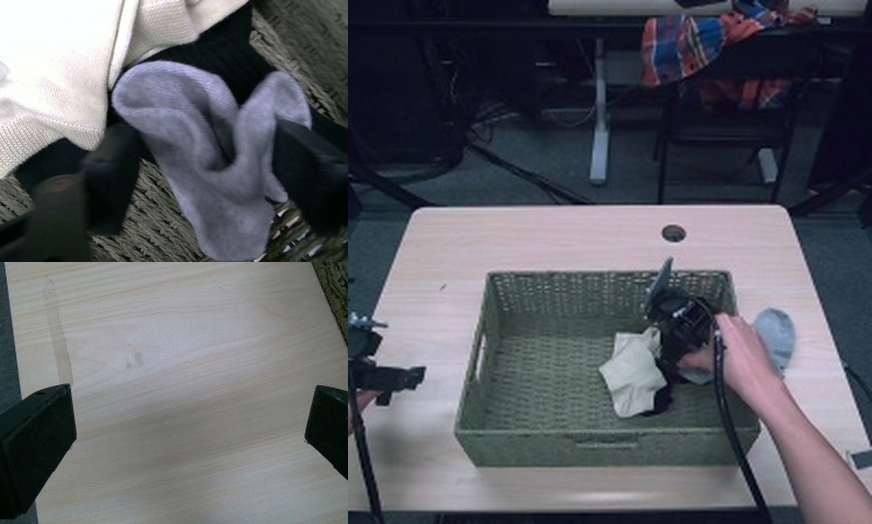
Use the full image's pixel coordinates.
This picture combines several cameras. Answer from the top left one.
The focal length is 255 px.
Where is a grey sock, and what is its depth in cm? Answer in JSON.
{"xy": [200, 157], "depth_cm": 8.1}
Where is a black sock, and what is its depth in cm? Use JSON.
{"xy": [218, 46], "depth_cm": 9.8}
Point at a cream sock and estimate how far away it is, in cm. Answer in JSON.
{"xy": [36, 69], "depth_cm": 10.0}
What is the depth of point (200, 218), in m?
0.09
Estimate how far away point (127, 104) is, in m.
0.08
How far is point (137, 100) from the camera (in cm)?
8.1
